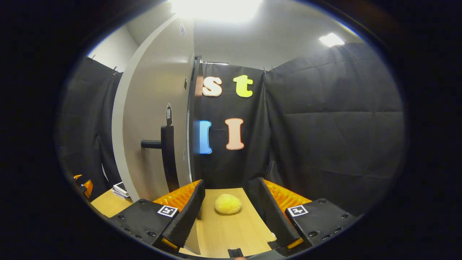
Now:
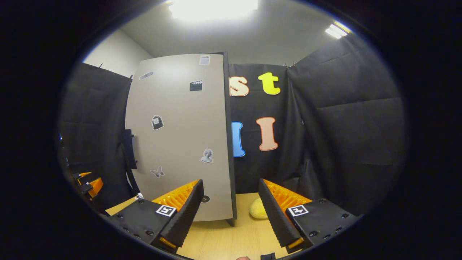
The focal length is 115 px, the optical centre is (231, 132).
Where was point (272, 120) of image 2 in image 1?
[240, 121]
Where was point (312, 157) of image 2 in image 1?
[276, 159]
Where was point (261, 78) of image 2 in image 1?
[236, 80]
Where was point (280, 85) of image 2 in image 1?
[253, 88]
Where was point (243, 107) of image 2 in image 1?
[214, 107]
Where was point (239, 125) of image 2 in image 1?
[208, 123]
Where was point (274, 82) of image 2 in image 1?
[248, 85]
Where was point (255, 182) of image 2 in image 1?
[221, 180]
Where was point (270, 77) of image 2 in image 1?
[245, 79]
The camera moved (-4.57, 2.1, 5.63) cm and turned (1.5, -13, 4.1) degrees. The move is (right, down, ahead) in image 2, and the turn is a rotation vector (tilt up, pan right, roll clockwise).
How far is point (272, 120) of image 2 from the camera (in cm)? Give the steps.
In image 1: (240, 121)
Lens distortion: small
Without the rotation = (240, 121) rotated by (-1.5, 13, -4.1) degrees = (266, 122)
Disparity in x = 266 - 272 = -6 px, too small to triangulate
Depth by eye ≈ 94.2 cm
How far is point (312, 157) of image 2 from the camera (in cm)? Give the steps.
In image 1: (276, 159)
Lens distortion: too large to triangulate
Depth by eye ≈ 76.1 cm
